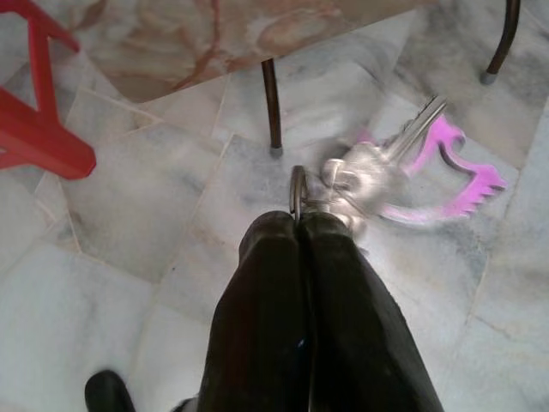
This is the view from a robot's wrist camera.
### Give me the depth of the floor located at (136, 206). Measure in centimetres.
69.2 cm.

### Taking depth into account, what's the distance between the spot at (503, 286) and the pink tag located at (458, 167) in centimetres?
24.3 cm.

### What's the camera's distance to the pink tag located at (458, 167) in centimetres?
69.3 cm.

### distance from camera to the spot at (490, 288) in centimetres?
65.3 cm.

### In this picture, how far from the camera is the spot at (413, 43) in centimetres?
76.5 cm.

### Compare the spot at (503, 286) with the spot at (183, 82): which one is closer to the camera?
The spot at (183, 82).

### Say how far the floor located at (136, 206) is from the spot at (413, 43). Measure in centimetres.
69.4 cm.

